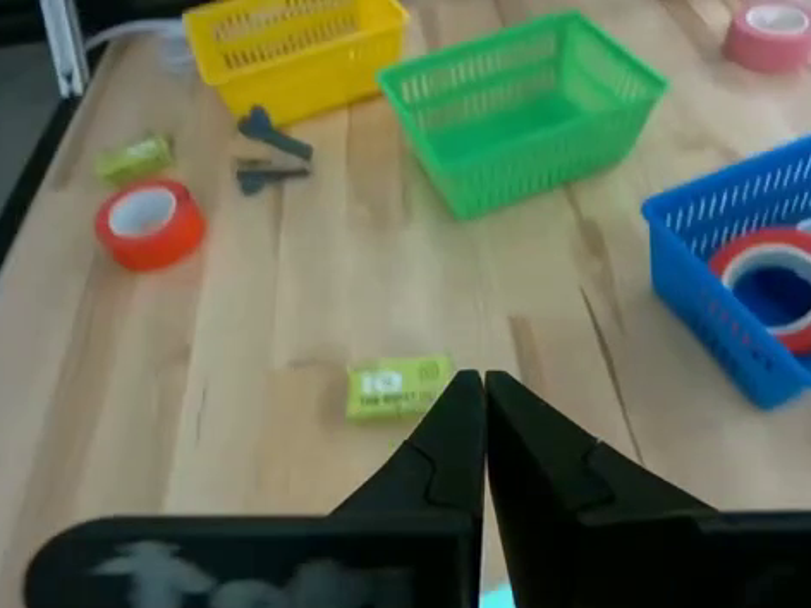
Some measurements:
measured depth of the red tape roll near (152, 225)	36.0 centimeters
the red tape roll near (152, 225) width across	5.7 centimeters
